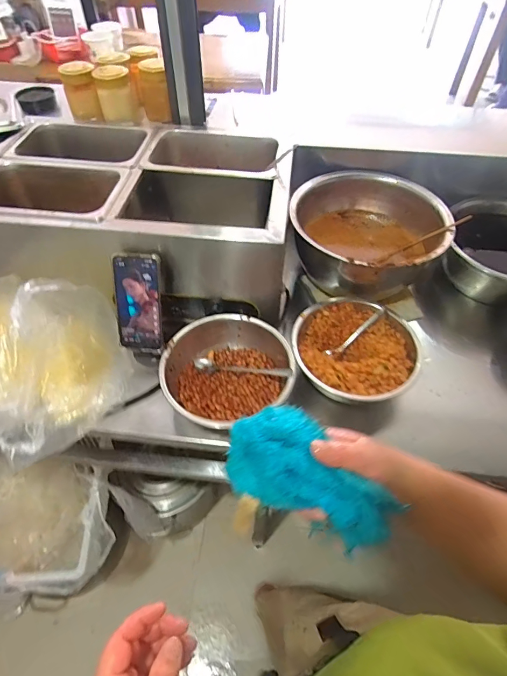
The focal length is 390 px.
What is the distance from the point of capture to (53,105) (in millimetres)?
954

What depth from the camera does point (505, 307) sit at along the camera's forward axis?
2.959ft

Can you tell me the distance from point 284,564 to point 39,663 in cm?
75.3

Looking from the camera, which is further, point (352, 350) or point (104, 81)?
point (104, 81)

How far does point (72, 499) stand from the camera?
3.016 ft

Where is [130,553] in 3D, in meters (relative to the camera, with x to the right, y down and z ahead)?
(-0.384, 0.671, 1.233)

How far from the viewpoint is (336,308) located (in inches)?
28.95

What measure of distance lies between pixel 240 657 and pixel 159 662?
1.058m

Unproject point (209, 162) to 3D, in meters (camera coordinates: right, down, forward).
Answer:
(-0.096, -0.378, 0.852)

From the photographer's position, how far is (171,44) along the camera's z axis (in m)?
0.739

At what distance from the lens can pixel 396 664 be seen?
0.794 ft

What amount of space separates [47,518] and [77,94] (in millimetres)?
931

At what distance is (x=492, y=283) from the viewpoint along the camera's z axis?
0.767 m

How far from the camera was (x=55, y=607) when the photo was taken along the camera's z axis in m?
1.175

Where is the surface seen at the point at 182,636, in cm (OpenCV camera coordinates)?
(-5.9, 25.0, 33.1)

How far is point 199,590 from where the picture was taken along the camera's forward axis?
3.954ft

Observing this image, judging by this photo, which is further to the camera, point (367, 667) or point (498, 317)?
point (498, 317)

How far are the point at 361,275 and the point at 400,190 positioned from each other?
0.263 meters

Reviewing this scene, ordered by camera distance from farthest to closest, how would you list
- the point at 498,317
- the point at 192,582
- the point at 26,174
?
the point at 192,582 → the point at 498,317 → the point at 26,174

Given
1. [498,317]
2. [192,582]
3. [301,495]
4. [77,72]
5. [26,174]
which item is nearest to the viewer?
[301,495]

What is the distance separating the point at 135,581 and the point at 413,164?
55.52 inches

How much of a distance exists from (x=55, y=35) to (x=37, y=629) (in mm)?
2215

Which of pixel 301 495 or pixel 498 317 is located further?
pixel 498 317
